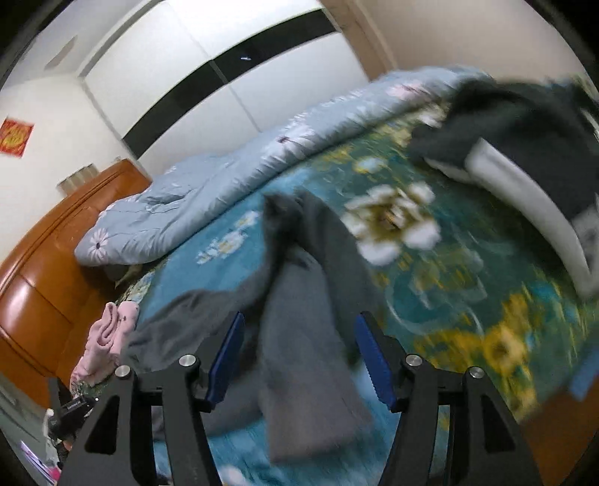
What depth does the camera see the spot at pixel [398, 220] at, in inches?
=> 11.0 inches.
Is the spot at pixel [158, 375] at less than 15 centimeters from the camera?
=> Yes.
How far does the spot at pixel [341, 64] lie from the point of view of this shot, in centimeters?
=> 135.2 centimeters.
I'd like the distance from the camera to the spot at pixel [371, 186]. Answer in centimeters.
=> 37.0 centimeters.
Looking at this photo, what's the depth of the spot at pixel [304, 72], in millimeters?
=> 1387 millimeters.
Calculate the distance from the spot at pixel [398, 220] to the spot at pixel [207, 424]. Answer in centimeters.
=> 34.6 centimeters.
